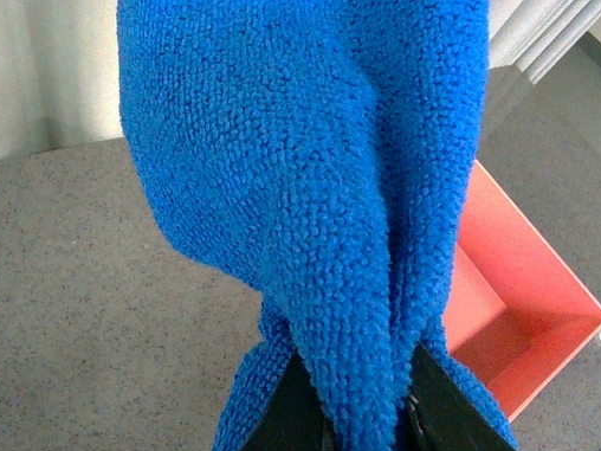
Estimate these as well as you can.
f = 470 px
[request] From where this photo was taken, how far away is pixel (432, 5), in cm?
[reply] 10.0 cm
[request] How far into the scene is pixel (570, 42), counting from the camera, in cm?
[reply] 96.6 cm
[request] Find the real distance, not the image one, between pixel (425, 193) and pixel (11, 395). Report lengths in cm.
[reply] 41.7 cm
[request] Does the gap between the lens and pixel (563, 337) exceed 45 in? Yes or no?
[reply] no
